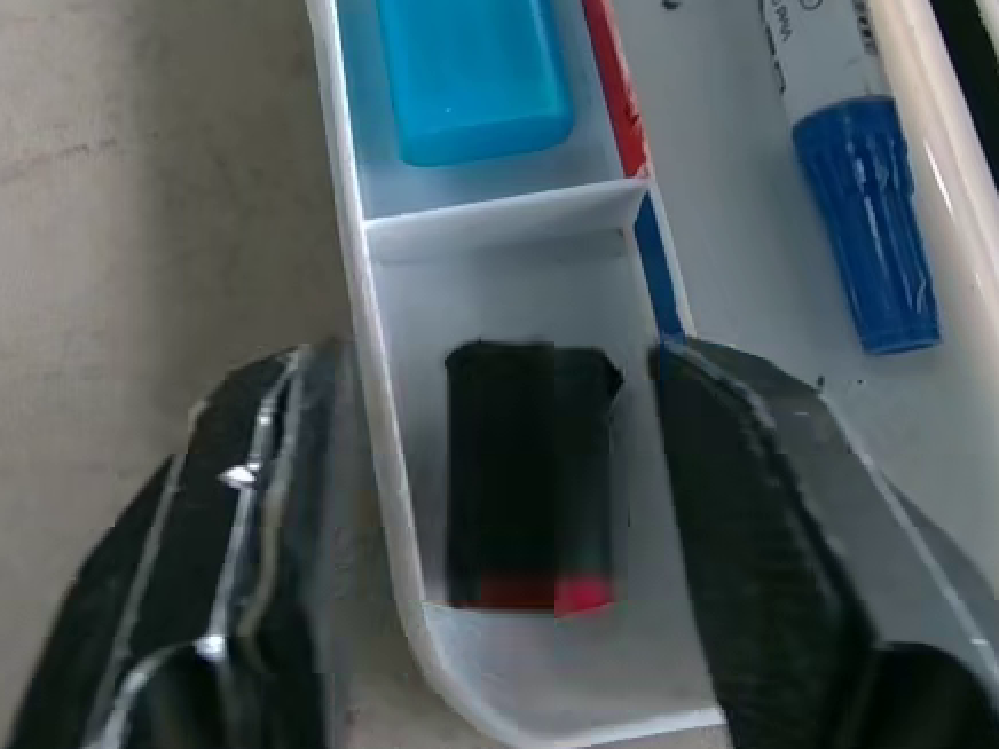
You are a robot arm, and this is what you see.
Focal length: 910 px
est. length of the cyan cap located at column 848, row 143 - 31 mm
